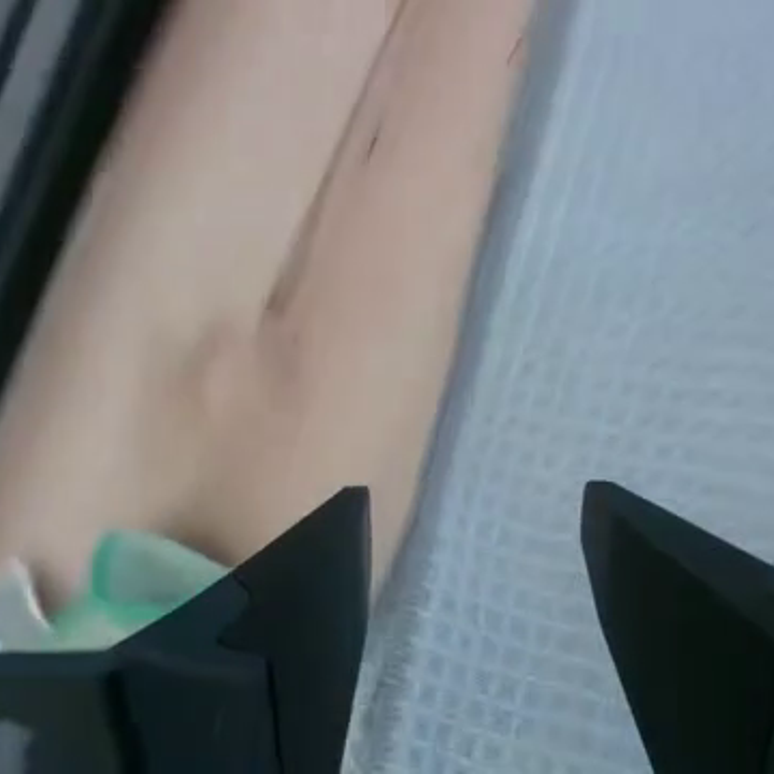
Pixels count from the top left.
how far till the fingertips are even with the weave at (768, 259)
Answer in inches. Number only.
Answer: 3.3
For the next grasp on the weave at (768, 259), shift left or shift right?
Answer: right
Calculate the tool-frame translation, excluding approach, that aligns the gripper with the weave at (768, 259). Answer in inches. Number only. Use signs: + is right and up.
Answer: (3.3, 1.1)
